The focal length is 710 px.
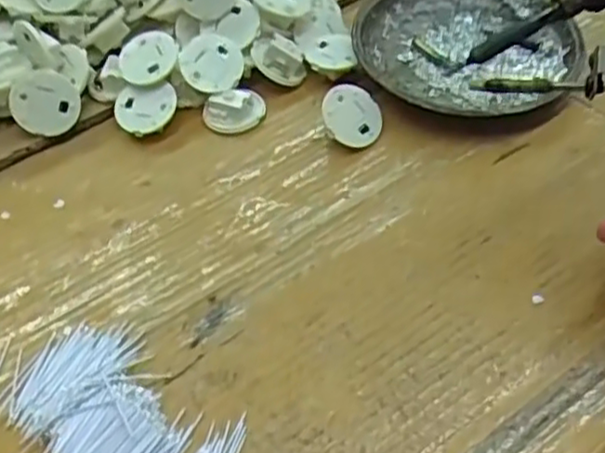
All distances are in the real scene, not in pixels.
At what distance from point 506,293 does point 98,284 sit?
0.690 feet

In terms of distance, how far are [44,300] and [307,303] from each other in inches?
5.50

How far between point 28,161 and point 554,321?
12.77 inches

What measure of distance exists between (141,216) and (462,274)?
185mm

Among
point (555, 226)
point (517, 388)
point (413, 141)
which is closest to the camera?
point (517, 388)

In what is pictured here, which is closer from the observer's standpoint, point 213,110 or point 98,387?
point 98,387

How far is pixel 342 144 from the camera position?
0.419 m

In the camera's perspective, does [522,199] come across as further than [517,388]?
Yes

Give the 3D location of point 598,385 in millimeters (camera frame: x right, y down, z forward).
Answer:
(133, 72, 310)

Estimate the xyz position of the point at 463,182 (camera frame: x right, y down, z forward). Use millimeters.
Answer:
(93, -26, 405)

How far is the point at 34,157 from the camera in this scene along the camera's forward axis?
45.0 cm

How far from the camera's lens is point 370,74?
1.438ft

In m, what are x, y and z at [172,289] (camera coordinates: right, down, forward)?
(-0.067, 0.032, 0.369)

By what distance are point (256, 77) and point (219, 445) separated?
0.805 ft

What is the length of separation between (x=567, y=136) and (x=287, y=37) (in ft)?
0.626

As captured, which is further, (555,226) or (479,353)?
(555,226)

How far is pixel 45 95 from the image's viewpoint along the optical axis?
44.0cm

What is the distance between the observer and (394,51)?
0.483 metres

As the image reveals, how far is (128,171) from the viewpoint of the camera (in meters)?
0.432

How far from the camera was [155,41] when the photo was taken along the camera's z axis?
455 mm

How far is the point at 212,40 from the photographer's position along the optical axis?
46.2 centimetres

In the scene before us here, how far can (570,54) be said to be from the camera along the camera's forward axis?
464mm

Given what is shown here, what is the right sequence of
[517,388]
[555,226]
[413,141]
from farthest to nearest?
[413,141], [555,226], [517,388]
